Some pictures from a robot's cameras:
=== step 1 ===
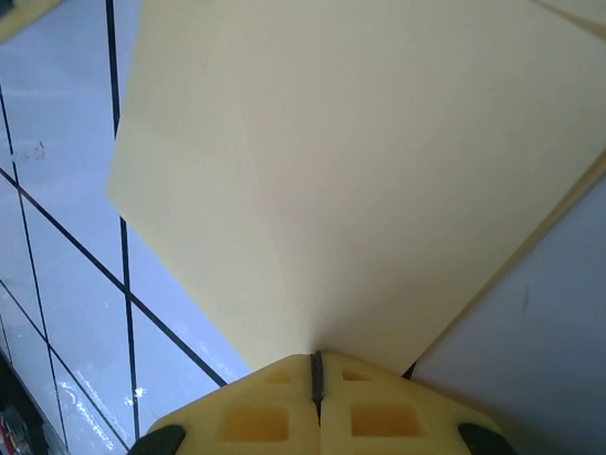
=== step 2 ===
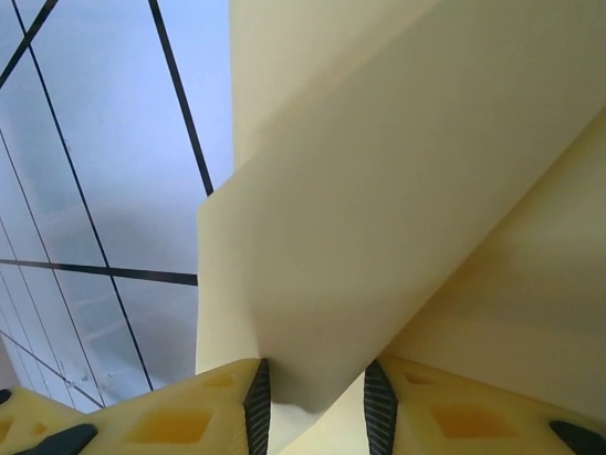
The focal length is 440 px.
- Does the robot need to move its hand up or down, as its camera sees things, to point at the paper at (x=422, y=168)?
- From the wrist cam's viewpoint, getting the tool on the paper at (x=422, y=168) means going up.
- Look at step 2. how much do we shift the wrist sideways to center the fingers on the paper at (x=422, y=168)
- Compared with the fingertips, the paper at (x=422, y=168) sits off to the side by 0.6 in right.
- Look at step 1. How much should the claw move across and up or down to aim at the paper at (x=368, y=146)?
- For the TCP to aim directly at the paper at (x=368, y=146), the required in-plane correction is 0.3 in right and 2.0 in up.
